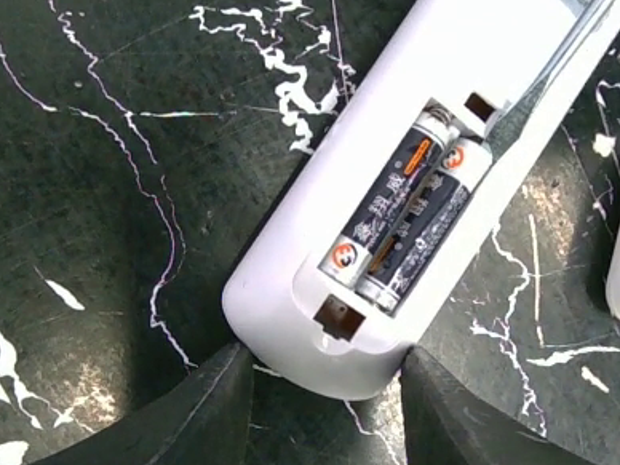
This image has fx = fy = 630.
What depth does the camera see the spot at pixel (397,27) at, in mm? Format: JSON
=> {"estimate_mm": 157}
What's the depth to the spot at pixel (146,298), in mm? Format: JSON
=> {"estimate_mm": 147}
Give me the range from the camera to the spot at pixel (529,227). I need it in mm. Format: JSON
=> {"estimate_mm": 164}
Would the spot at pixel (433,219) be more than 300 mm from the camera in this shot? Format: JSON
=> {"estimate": false}
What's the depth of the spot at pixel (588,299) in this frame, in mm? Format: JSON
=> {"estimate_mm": 167}
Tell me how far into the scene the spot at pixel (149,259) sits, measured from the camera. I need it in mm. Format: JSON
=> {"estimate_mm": 147}
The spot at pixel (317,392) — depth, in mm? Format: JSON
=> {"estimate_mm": 141}
